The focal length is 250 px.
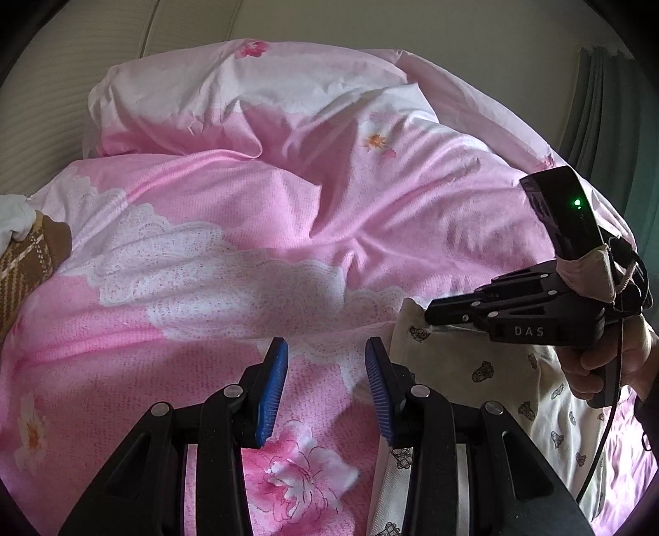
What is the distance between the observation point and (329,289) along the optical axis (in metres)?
0.228

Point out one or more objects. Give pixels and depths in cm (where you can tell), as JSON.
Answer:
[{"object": "big pink flower", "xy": [297, 474], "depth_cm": 10.7}, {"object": "dark green curtain", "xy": [597, 103]}, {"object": "small green light", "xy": [577, 202]}, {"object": "big pink duvet", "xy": [255, 231], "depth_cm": 23.9}]

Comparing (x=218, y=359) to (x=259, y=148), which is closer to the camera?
(x=218, y=359)

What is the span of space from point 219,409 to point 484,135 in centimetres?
48.8

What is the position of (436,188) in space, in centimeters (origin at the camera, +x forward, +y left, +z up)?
(29.4, -14.4, 11.9)

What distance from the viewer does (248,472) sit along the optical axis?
3.91 inches

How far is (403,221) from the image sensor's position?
0.305 m

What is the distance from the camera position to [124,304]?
13.4cm

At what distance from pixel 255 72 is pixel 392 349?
1.340 ft

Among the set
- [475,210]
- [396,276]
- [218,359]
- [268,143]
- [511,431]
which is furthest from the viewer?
[268,143]

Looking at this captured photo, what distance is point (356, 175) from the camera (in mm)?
292

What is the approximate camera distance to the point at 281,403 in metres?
0.137

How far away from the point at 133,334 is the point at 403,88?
1.487 feet

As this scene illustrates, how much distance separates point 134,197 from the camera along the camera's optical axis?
0.713 ft

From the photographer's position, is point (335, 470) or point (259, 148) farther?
point (259, 148)

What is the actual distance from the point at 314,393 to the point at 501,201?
0.337 m

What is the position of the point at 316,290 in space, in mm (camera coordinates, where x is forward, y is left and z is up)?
(219, 8, -9)

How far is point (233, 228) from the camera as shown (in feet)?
0.743
